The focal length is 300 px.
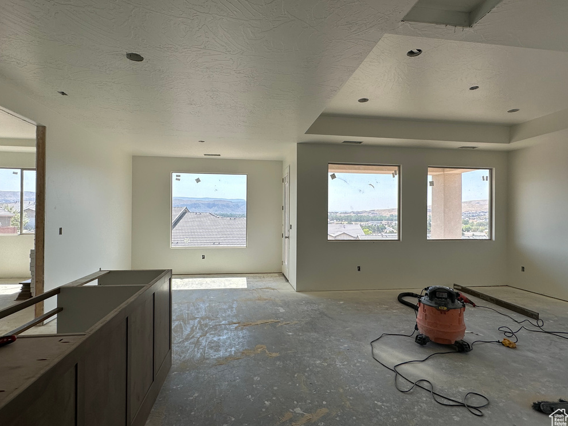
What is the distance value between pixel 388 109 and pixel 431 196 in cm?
218

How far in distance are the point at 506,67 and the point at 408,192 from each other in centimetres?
278

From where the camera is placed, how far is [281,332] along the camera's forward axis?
3518mm

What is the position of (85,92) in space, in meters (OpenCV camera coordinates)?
(-2.17, -1.32, 3.20)

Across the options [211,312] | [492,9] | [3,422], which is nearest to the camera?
[3,422]

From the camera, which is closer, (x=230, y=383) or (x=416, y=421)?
(x=416, y=421)

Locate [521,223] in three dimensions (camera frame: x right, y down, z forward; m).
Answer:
(4.63, 0.20, 5.82)

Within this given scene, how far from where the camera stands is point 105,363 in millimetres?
1373

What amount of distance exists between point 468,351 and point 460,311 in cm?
41

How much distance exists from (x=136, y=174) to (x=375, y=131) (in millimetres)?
5294

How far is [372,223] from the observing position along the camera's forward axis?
575cm

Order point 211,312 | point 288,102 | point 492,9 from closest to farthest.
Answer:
point 492,9 → point 288,102 → point 211,312

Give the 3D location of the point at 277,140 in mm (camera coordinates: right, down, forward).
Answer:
(-115, -1295, 5258)

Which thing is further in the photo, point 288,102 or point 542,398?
point 288,102

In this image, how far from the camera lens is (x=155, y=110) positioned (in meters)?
3.78

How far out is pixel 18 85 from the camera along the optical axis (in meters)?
3.07

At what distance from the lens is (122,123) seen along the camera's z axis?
4.36 meters

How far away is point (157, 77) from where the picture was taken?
2863mm

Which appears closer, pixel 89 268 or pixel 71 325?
pixel 71 325

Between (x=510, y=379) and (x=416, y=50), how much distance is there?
10.2 ft

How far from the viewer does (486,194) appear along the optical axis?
20.1ft

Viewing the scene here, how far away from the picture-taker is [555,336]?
349 cm

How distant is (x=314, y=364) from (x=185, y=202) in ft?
17.2
